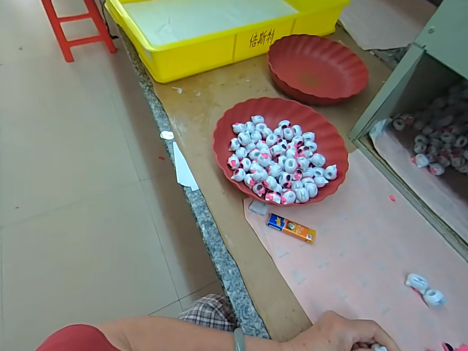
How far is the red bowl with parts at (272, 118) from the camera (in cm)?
45.7
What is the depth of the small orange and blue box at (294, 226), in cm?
39.3
